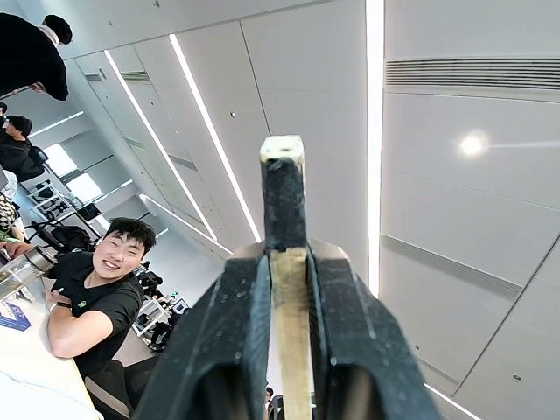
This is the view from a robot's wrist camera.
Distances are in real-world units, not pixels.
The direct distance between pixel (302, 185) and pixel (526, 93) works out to 184 cm.
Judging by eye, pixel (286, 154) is 8 cm from the camera.
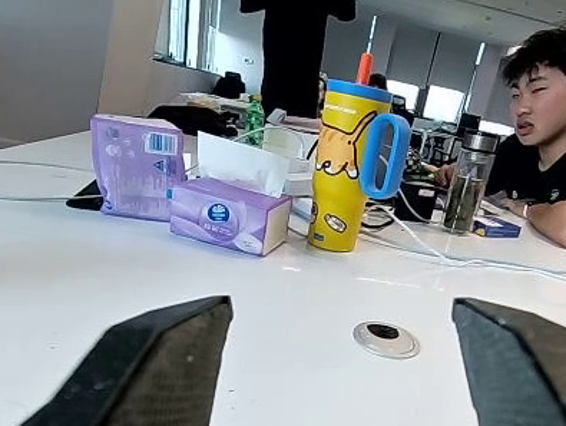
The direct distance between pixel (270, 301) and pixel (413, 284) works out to 19 cm.
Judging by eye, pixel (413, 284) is 49 cm from the camera.
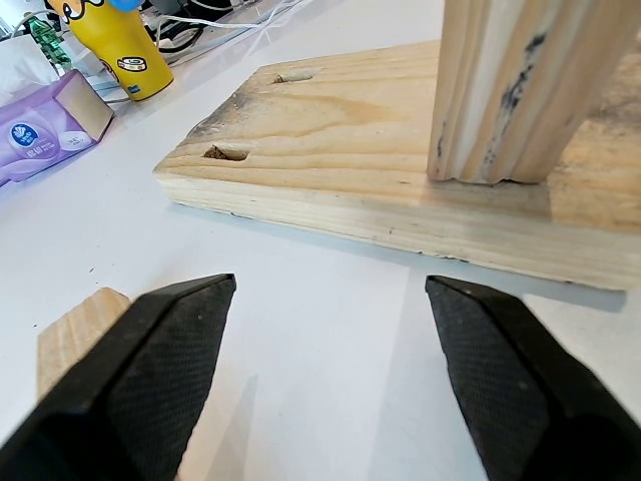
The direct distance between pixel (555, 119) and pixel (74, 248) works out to 27 cm.
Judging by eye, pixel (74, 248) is 21 cm from the camera.
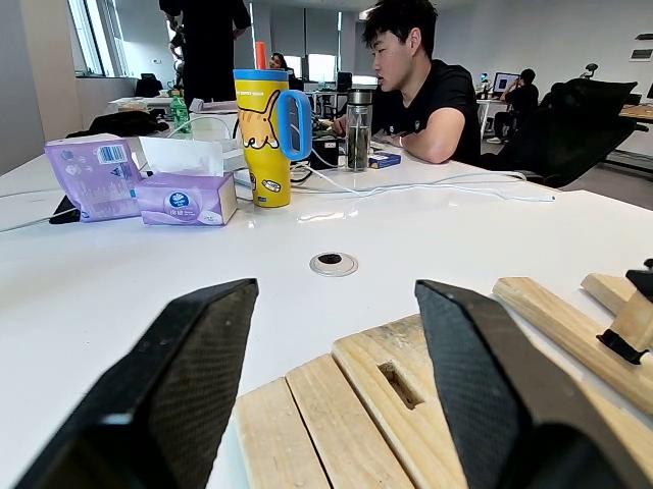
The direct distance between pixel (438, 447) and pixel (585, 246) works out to 42 cm.
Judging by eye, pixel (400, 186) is 66 cm from the camera.
